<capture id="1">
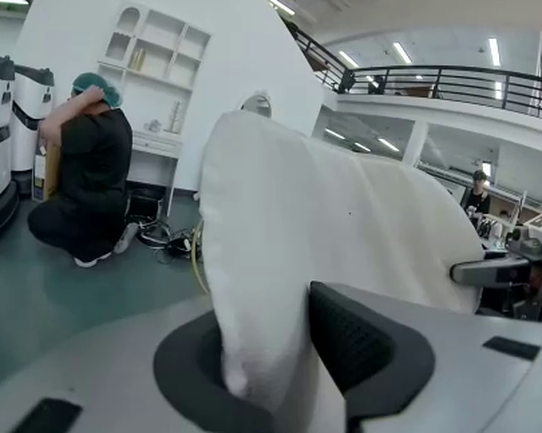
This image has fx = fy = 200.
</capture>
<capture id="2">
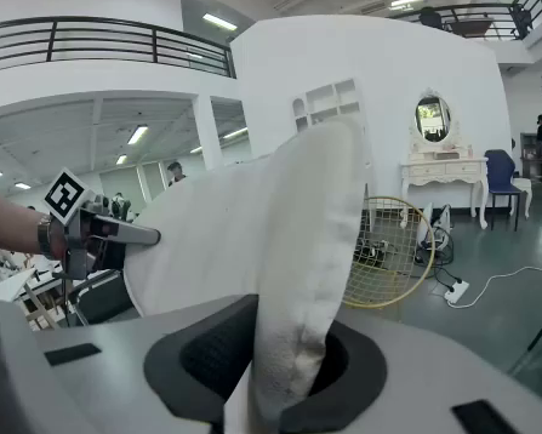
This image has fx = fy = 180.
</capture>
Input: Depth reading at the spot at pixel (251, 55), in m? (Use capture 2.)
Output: 2.66m
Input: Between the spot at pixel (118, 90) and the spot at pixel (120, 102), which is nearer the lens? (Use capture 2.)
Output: The spot at pixel (118, 90)
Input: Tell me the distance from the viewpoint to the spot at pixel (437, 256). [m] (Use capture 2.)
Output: 1.25m
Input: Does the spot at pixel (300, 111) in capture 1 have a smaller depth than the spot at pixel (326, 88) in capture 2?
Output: No
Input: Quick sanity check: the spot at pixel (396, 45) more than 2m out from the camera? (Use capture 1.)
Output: Yes
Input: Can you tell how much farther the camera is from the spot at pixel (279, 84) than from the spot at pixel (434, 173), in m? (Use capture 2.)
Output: 1.06m
